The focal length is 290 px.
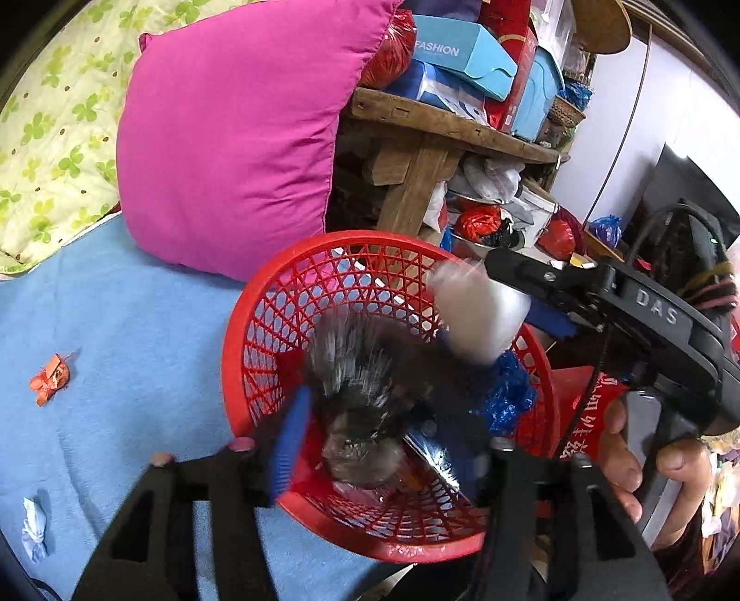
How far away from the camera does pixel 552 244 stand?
1.50m

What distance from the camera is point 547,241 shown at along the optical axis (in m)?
1.52

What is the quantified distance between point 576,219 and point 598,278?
204.5cm

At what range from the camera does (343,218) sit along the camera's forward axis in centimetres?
72.1

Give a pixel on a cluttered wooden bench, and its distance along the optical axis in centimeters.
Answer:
(440, 124), 36.9 centimeters

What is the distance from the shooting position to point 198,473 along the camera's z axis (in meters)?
0.06

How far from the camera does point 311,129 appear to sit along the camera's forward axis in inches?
8.45

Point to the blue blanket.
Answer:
(115,347)

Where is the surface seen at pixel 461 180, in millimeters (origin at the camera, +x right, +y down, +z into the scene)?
(369, -546, 1005)

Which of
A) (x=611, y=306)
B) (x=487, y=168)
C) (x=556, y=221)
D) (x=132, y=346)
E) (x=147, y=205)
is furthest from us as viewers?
(x=556, y=221)

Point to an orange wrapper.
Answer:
[48, 378]

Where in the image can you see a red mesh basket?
[259, 323]

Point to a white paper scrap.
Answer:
[34, 527]

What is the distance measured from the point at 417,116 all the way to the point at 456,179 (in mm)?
790

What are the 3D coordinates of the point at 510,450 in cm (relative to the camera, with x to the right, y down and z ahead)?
(4.2, 4.0, 7.0)

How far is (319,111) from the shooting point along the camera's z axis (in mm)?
206

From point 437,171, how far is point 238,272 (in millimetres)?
427

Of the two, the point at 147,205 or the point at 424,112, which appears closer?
the point at 147,205

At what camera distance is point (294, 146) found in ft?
0.73

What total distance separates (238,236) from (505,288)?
26.5 cm

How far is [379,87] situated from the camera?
0.31 meters

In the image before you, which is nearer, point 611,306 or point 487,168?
point 611,306

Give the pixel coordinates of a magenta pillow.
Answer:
[231,129]
